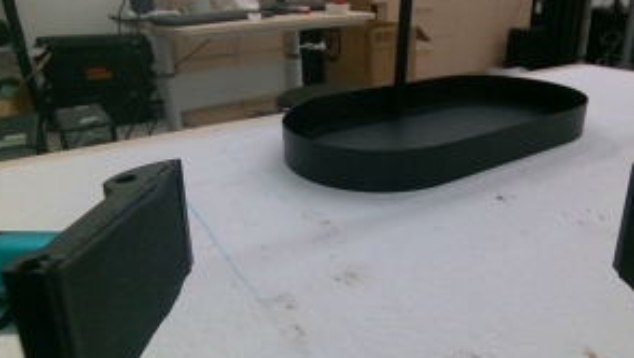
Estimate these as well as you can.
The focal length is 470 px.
Of the surface at column 91, row 311 and the surface at column 367, row 33, the more remote from the camera is the surface at column 367, row 33.
The distance from the camera to the surface at column 352, row 128 comes out to 43.6 centimeters.
Measured from the camera, the closer of the surface at column 37, row 104 and the surface at column 160, row 145 is the surface at column 160, row 145.
From the lens, the surface at column 76, row 76 is about 216.2 centimeters away.
